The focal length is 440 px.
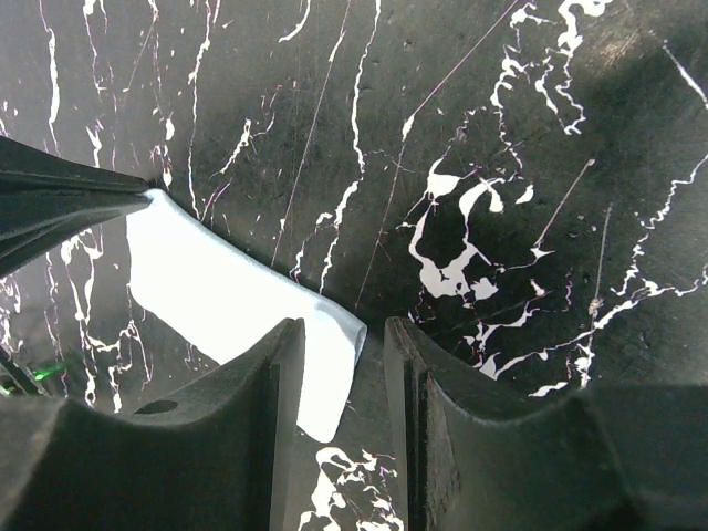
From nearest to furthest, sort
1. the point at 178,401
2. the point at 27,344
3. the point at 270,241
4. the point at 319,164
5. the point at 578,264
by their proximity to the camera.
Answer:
the point at 178,401, the point at 578,264, the point at 319,164, the point at 270,241, the point at 27,344

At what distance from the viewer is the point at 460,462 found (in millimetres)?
71

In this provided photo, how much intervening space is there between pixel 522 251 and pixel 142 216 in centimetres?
18.2

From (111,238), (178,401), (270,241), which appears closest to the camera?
(178,401)

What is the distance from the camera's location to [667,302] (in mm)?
107

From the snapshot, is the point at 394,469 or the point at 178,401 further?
the point at 394,469

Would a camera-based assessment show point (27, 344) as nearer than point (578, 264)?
No

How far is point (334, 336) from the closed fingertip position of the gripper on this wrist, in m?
0.024

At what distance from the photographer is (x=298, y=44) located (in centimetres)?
14.0

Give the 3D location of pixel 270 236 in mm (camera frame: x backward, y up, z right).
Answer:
(-173, 13, -34)

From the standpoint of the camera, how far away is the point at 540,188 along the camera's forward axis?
0.114 meters

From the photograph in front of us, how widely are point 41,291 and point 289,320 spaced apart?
10.82 inches

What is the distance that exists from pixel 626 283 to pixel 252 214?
13.1 cm

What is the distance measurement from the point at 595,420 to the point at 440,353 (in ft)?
0.227

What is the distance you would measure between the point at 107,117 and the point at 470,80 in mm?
177

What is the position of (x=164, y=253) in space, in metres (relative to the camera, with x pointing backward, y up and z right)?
(-0.216, 0.008, -0.095)

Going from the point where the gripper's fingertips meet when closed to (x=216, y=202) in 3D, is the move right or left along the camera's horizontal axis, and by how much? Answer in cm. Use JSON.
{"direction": "left", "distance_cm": 5.1}

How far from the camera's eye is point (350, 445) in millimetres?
187

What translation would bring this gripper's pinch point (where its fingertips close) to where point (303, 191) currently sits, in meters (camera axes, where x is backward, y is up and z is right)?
(-0.008, 0.045, -0.010)

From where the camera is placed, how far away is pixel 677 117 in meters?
0.095

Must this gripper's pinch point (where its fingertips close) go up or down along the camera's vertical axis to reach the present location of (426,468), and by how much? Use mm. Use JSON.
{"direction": "down", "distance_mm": 32}

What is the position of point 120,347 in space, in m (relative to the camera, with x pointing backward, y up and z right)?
(-0.278, -0.050, -0.151)

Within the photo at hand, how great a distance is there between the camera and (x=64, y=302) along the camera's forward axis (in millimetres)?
303

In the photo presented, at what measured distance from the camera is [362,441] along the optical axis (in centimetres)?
18.2

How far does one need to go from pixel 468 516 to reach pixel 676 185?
8.6cm

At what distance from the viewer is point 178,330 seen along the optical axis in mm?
233

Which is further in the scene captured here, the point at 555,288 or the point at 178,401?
the point at 555,288
